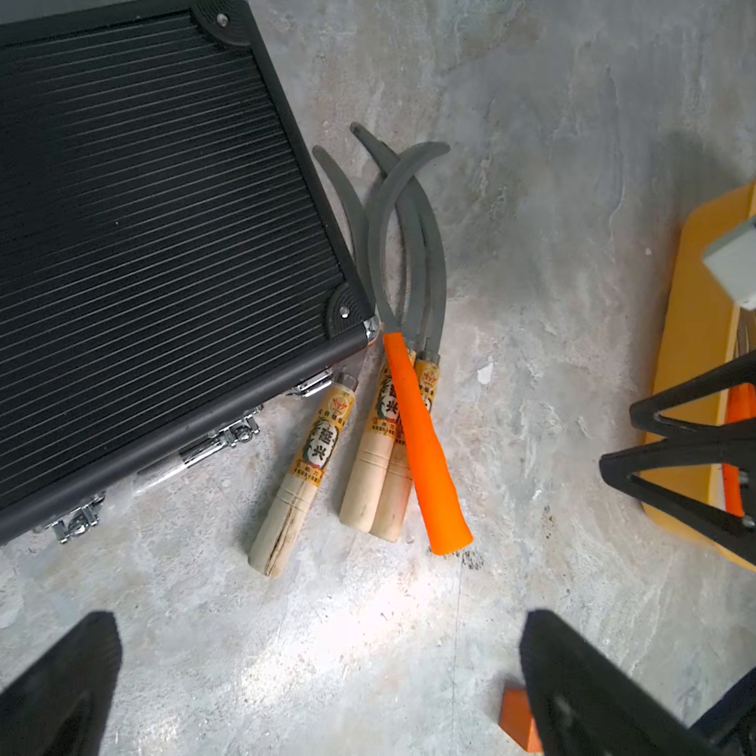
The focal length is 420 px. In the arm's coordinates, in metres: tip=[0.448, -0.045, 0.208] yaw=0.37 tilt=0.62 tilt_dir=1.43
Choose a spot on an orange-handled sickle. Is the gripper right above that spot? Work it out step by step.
Orange-handled sickle: at (450, 533)
Going straight down, the gripper lands at: (221, 485)
Gap right in the picture ≈ 0.144 m
Gap up in the picture ≈ -0.031 m
Picture right, in the arm's axes = (cos(yaw), sin(yaw)) = (cos(0.37), sin(0.37)) = (0.932, 0.362)
Picture up, in the arm's axes = (-sin(yaw), cos(yaw)) = (-0.362, 0.932)
Move = gap right · picture right + gap up · picture up = 0.144 · (0.932, 0.362) + (-0.031) · (-0.362, 0.932) = (0.145, 0.023) m
New position = tip + move = (0.448, -0.045) + (0.145, 0.023) = (0.593, -0.022) m
Length of the move = √(0.145² + 0.023²) = 0.147 m
Lined up (within 0.02 m)? 0.147 ≥ 0.02, so no
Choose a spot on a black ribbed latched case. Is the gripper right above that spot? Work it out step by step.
Black ribbed latched case: at (34, 253)
Going straight down, the gripper lands at: (221, 485)
Gap right in the picture ≈ -0.094 m
Gap up in the picture ≈ 0.116 m
Picture right, in the arm's axes = (cos(yaw), sin(yaw)) = (cos(0.37), sin(0.37)) = (0.932, 0.362)
Picture up, in the arm's axes = (-sin(yaw), cos(yaw)) = (-0.362, 0.932)
Move = gap right · picture right + gap up · picture up = -0.094 · (0.932, 0.362) + 0.116 · (-0.362, 0.932) = (-0.130, 0.074) m
New position = tip + move = (0.448, -0.045) + (-0.130, 0.074) = (0.318, 0.029) m
Length of the move = √((-0.130)² + 0.074²) = 0.150 m
Lined up (within 0.02 m)? 0.150 ≥ 0.02, so no
